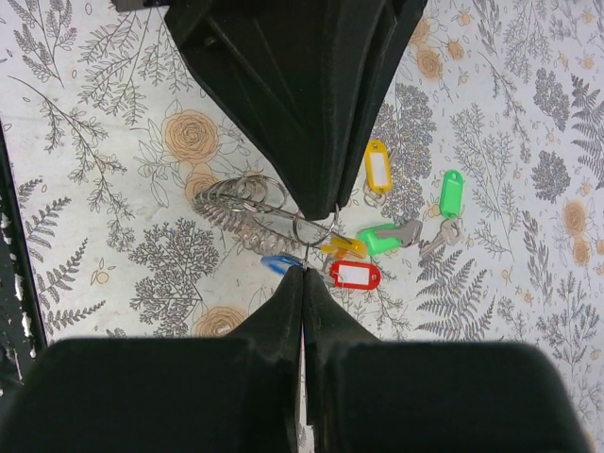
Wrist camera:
the yellow tag at pixel (376, 153) span (cm): 5
the yellow tag at pixel (376, 153) width estimate (cm): 2
est. distance the yellow tag at pixel (376, 153) to the green-tagged key at pixel (451, 192) (cm): 9
the red tag at pixel (349, 274) - width (cm): 2
